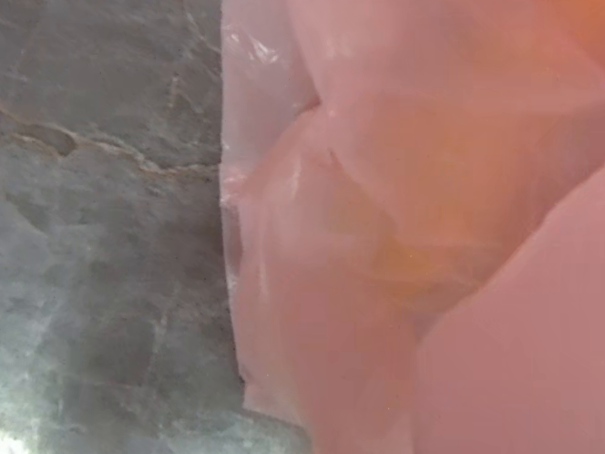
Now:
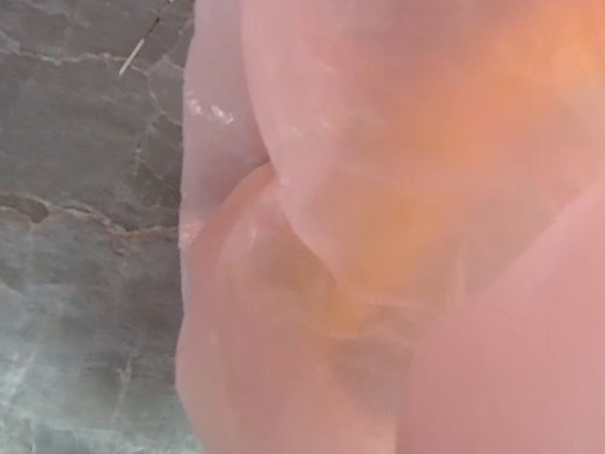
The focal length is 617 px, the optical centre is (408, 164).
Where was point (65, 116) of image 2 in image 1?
[94, 38]
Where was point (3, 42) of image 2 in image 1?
out of view
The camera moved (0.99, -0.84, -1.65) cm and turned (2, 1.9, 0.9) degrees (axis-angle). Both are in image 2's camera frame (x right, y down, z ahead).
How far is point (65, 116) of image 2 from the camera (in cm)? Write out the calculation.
Match in image 1: (94, 38)
Lens distortion: small, but non-square pixels can throw off triangulation
Depth by eye ≈ 14.3 cm
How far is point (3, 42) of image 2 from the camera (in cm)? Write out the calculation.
Match in image 1: out of view, so can't triangulate
Depth by eye ≈ 13.9 cm
